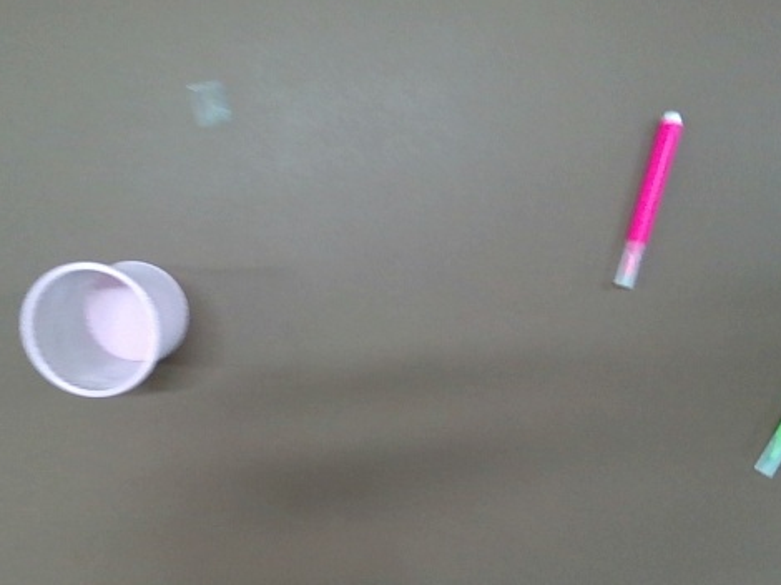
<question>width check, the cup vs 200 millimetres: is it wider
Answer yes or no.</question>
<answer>no</answer>
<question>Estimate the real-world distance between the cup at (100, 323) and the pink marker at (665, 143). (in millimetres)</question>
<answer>about 446 millimetres</answer>
